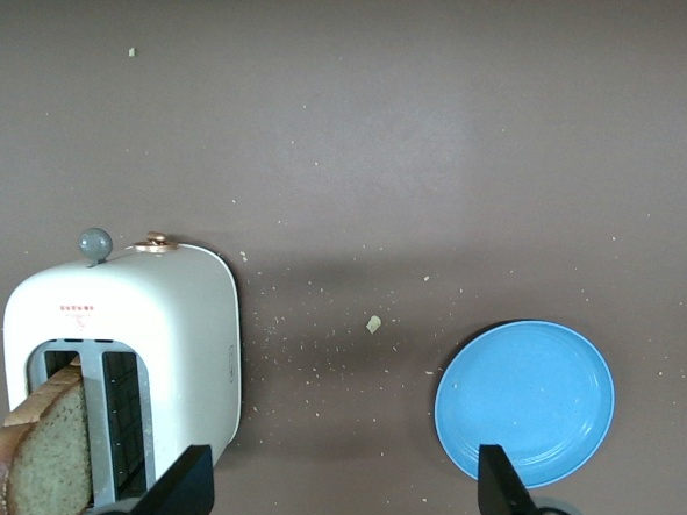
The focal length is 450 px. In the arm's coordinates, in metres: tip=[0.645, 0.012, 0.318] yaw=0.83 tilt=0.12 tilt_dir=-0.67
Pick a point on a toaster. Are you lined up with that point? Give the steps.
Toaster: pixel (123, 348)
Where the gripper would land: (363, 279)
Offset right in the image ≈ -0.173 m
Offset up in the image ≈ -0.015 m
Image right, in the arm's axes = (cos(yaw), sin(yaw)) = (cos(0.83), sin(0.83)) = (0.675, 0.738)
Image up, in the arm's axes = (-sin(yaw), cos(yaw)) = (-0.738, 0.675)
Move = offset right · image right + offset up · image up = -0.173 · (0.675, 0.738) + (-0.015) · (-0.738, 0.675) = (-0.106, -0.138) m
Target = tip + move = (0.645, 0.012) + (-0.106, -0.138) = (0.539, -0.126) m
Distance to move = √((-0.106)² + (-0.138)²) = 0.174 m
Lined up (within 0.02 m)? 0.174 ≥ 0.02, so no
